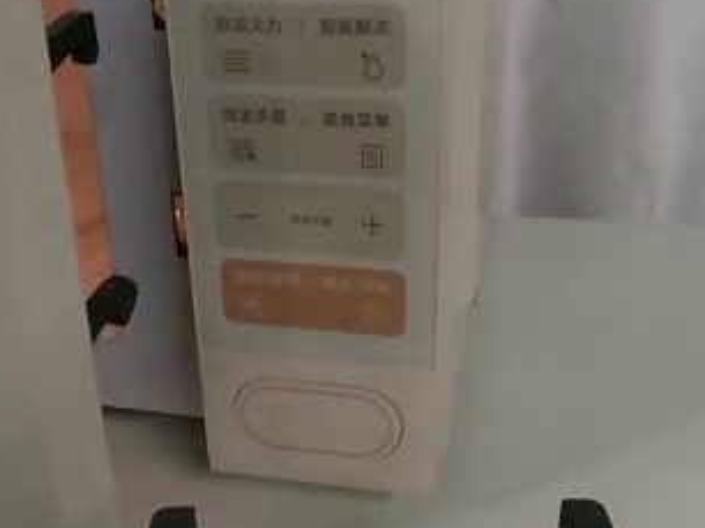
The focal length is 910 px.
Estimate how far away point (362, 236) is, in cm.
27.4
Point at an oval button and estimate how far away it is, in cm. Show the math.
Position in the image: (321, 418)
Edge pixels: (234, 409), (402, 426)
Size in the image = sqrt((402 - 234)^2 + (426 - 409)^2) = 169 px
Actual size: about 5.7 cm
Distance = focal length * actual size / size in the image = 910 * 5.7 / 169 = 30.7 cm
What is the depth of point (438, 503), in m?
0.328
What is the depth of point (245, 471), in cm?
32.3
